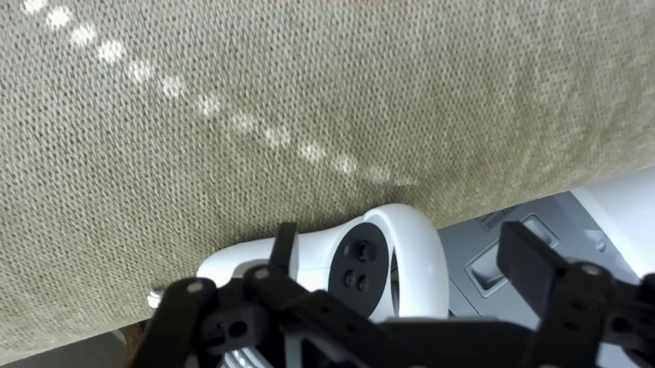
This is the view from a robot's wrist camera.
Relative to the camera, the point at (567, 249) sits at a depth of 43.8 cm.
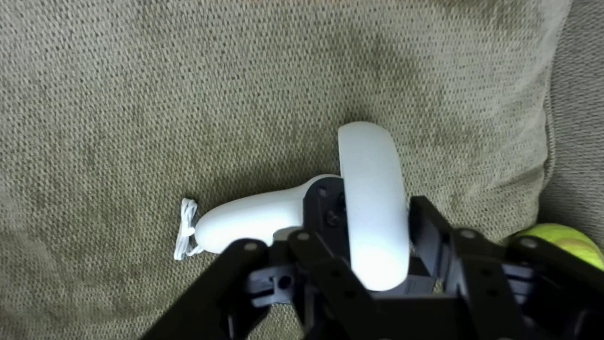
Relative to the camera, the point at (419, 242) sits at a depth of 15.6 cm.
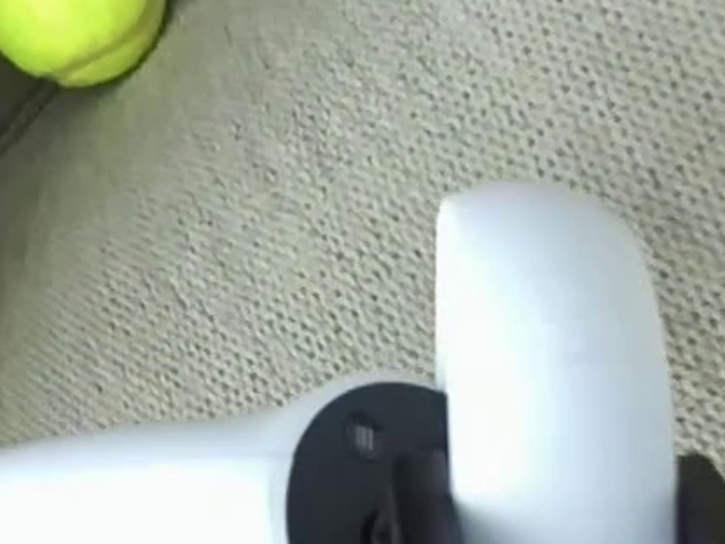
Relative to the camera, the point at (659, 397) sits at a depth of 16.8 cm.
